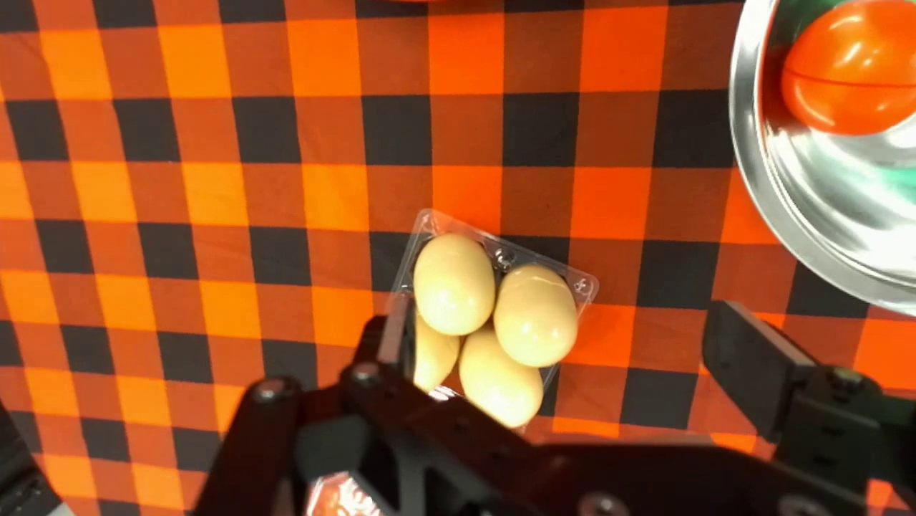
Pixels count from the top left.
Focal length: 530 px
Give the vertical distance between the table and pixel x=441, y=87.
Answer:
about 0.0 in
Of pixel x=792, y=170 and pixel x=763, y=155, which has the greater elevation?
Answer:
pixel x=763, y=155
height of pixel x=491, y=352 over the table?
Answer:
about 1.8 in
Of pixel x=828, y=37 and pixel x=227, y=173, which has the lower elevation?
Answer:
pixel x=227, y=173
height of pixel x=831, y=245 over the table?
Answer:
about 1.9 in
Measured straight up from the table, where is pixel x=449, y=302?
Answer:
about 2.2 in
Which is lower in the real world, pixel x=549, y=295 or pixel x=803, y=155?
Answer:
pixel x=803, y=155
